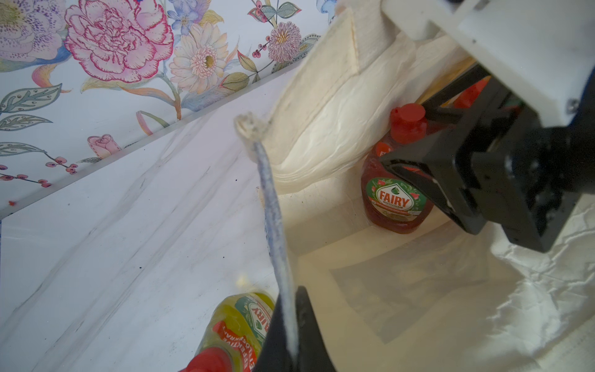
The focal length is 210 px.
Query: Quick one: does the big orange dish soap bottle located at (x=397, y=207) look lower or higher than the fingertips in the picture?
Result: The big orange dish soap bottle located at (x=397, y=207) is higher in the picture.
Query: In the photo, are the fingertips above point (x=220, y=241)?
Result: No.
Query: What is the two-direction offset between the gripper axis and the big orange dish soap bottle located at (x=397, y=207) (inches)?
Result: In gripper coordinates, pointing the fingers straight at the big orange dish soap bottle located at (x=397, y=207) calls for a shift of 4.9 inches to the right and 2.0 inches down.
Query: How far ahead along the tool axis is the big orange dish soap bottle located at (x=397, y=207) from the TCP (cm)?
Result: The big orange dish soap bottle located at (x=397, y=207) is 14.9 centimeters ahead.
